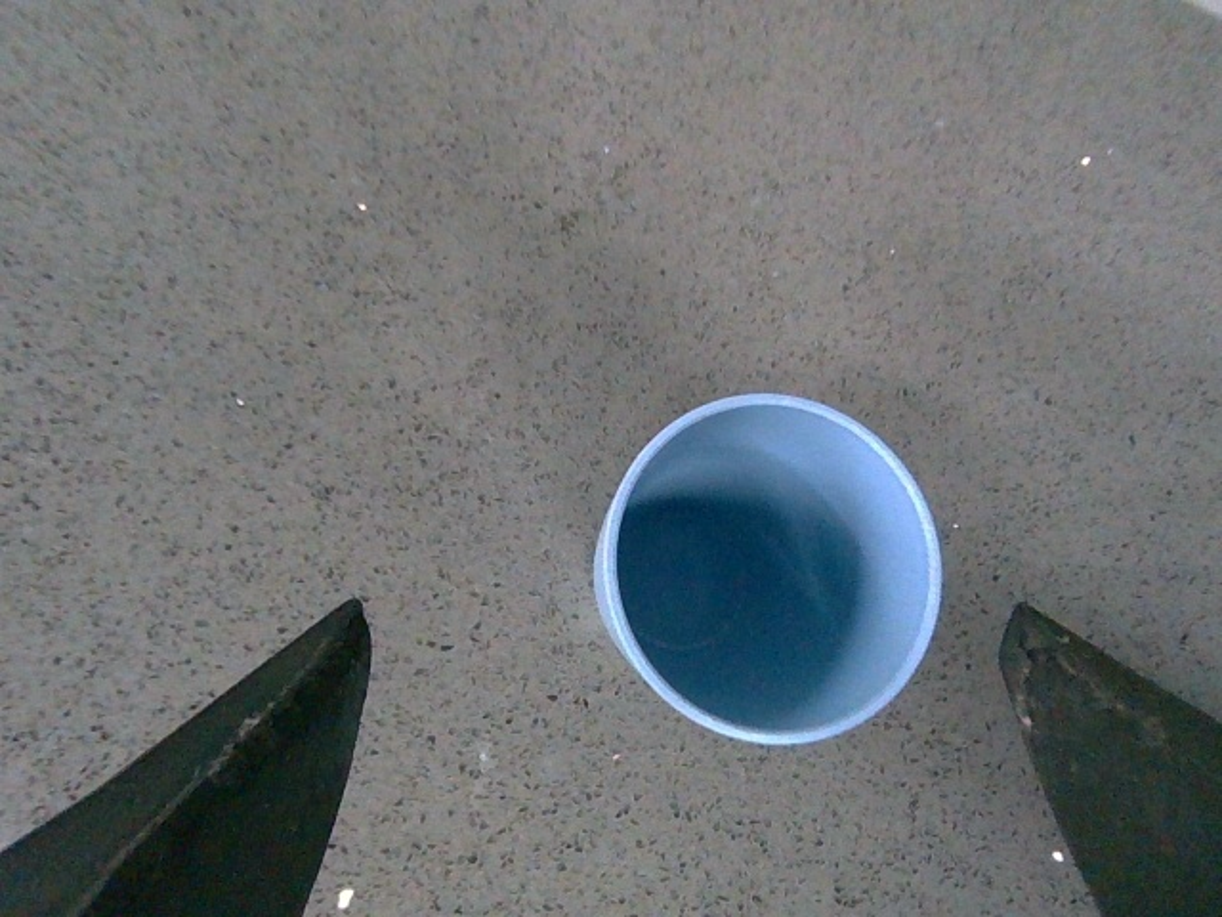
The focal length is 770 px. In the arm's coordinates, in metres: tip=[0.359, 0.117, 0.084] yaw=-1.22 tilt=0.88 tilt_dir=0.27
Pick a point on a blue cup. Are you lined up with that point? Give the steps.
Blue cup: at (770, 562)
Where the gripper would land, going straight down: (634, 658)
Offset right in the image ≈ 0.061 m
Offset up in the image ≈ 0.044 m
Image right, in the arm's axes = (cos(yaw), sin(yaw)) = (cos(-1.22), sin(-1.22)) = (0.344, -0.939)
Image up, in the arm's axes = (-sin(yaw), cos(yaw)) = (0.939, 0.344)
Move = offset right · image right + offset up · image up = 0.061 · (0.344, -0.939) + 0.044 · (0.939, 0.344) = (0.062, -0.042) m
Goal = tip + move = (0.359, 0.117) + (0.062, -0.042) = (0.421, 0.075) m
Length of the move = √(0.062² + (-0.042)²) = 0.075 m
Lined up (within 0.02 m)? 0.075 ≥ 0.02, so no
